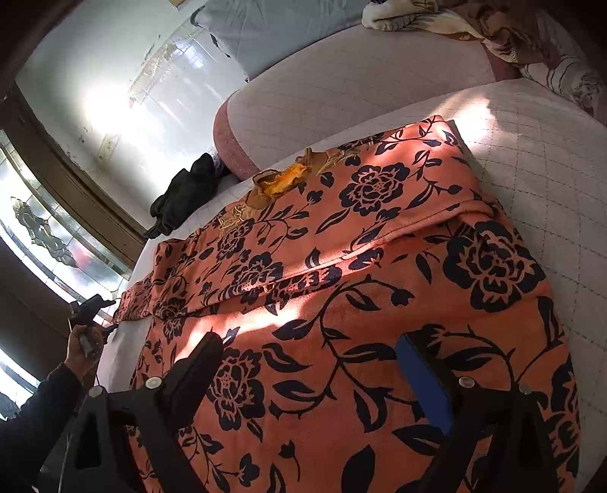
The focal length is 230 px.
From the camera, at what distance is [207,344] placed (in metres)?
0.097

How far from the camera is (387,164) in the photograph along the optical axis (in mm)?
222

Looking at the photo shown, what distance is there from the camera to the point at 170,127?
0.712m

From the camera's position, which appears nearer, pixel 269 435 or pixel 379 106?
pixel 269 435

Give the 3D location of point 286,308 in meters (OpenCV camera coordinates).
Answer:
(-0.015, 0.030, 0.164)

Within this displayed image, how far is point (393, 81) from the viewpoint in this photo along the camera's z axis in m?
0.332

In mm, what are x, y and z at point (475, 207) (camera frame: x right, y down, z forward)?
(115, -41, 126)

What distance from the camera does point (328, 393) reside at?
0.391ft

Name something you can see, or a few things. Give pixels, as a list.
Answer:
- patterned blanket (493, 30)
- quilted sofa seat (549, 159)

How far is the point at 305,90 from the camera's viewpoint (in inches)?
15.27

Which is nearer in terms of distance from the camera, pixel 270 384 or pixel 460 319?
pixel 460 319

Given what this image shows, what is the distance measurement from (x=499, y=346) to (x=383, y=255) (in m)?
0.111

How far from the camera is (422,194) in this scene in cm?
16.7

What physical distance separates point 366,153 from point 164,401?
0.945 ft

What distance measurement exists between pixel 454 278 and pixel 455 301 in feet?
0.050

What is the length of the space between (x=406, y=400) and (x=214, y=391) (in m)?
0.148

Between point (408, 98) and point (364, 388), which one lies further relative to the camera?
point (408, 98)

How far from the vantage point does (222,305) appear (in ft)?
0.804
